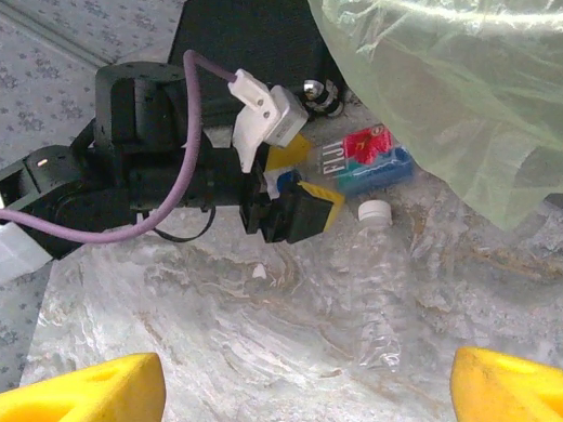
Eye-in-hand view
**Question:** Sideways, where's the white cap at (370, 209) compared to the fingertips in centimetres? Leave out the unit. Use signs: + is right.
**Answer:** 6.5

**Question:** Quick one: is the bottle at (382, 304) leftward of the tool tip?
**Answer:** no

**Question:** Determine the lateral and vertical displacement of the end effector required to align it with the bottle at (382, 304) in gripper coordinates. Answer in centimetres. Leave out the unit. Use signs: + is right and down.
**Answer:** (7.6, 18.4)

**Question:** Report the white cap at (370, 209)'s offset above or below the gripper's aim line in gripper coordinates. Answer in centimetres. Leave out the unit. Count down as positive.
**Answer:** 10.1

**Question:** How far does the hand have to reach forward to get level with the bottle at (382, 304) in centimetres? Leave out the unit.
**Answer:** 26.0

